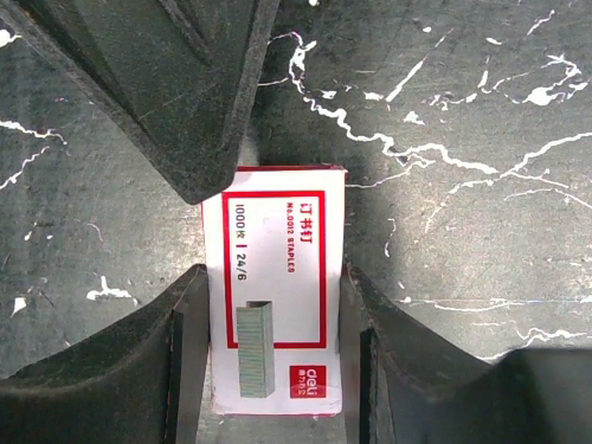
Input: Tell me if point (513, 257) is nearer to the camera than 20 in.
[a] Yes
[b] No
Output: a
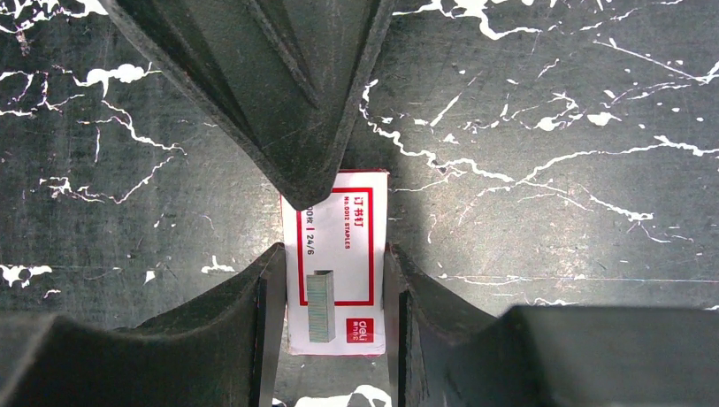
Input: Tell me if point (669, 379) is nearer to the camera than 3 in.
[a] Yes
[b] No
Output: a
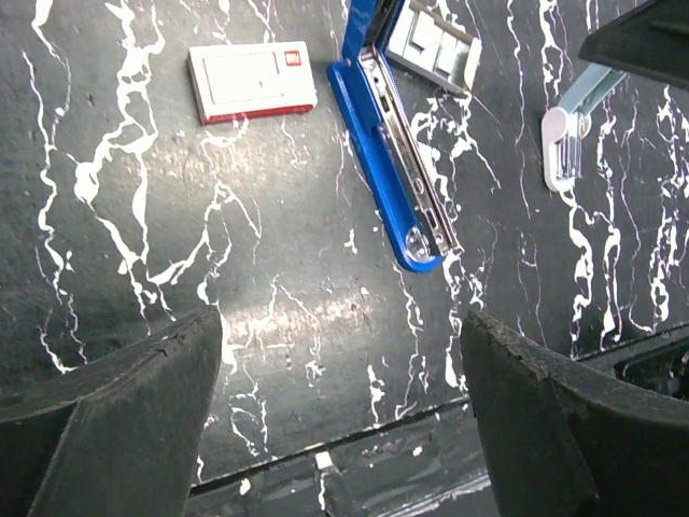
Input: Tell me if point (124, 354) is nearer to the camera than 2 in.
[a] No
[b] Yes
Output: a
